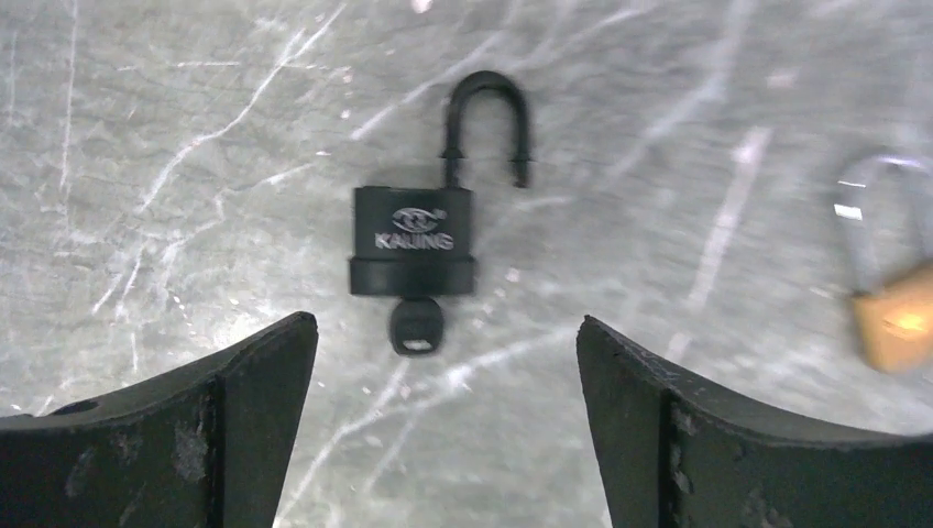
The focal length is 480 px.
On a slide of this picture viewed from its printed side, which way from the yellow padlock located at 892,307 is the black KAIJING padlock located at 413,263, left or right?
left
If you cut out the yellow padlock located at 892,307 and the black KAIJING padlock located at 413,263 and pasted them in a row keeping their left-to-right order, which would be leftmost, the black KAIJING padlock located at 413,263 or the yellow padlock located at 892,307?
the black KAIJING padlock
